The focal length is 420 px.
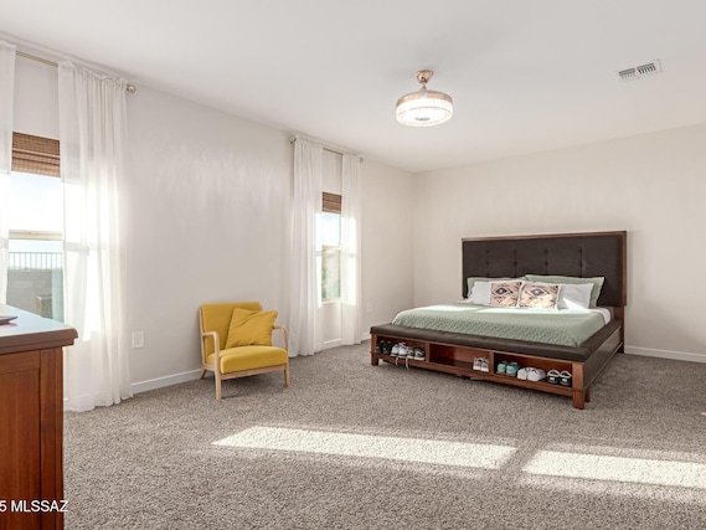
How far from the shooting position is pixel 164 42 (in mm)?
3031

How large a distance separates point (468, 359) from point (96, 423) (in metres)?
3.14

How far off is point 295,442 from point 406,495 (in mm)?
877

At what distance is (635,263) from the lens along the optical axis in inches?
201

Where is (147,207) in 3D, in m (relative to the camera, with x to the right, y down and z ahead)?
(-1.84, -0.51, 3.78)

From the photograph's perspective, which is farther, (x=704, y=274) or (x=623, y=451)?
(x=704, y=274)

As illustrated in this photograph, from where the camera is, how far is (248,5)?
8.47ft

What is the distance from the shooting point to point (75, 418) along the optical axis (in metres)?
3.07

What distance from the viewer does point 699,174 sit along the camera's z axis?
470 cm

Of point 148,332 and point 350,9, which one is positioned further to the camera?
point 148,332

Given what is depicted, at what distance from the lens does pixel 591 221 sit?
5.43 meters

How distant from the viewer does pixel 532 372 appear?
3555 millimetres

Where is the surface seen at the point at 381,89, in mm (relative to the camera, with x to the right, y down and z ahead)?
(258, -1572, 3778)

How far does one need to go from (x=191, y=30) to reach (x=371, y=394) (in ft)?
10.1

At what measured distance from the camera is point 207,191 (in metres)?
4.24

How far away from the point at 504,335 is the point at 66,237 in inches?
146

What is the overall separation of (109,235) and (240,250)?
4.39 ft

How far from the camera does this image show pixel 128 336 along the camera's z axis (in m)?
3.61

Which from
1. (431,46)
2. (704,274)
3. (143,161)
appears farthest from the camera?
(704,274)

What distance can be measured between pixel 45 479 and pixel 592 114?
5.14m

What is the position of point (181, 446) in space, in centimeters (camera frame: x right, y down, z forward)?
(-106, 113, 263)

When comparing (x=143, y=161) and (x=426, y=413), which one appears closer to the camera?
(x=426, y=413)

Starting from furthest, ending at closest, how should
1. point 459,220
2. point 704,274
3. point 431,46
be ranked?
point 459,220, point 704,274, point 431,46
